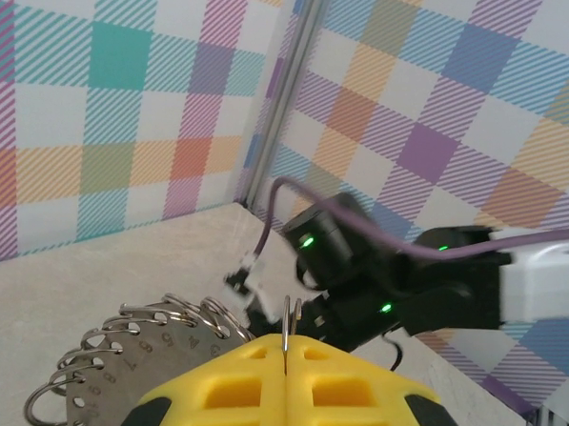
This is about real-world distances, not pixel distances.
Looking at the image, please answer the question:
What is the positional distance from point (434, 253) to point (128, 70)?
19.73 inches

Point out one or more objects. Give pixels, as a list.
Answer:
- rigid keyring [141,352]

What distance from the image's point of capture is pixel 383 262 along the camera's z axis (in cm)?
28.6

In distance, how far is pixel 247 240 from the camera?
0.788 meters

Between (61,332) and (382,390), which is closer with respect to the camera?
(382,390)

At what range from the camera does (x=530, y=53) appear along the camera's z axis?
577 millimetres

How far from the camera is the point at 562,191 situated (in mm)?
587

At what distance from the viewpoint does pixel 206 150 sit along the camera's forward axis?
770 millimetres

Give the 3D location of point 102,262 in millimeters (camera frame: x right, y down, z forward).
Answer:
(-293, 80, 598)

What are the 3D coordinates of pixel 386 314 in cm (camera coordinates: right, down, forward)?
(8.1, 8.0, 29.6)

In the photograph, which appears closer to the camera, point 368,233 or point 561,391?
point 368,233

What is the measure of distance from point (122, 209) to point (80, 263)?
13.3cm

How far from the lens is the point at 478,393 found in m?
0.631

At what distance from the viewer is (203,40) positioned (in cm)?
62.3

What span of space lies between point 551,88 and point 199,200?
677 mm

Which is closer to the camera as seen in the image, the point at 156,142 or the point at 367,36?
the point at 156,142

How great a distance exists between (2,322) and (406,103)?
71.7 centimetres

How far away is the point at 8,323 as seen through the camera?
0.457 m
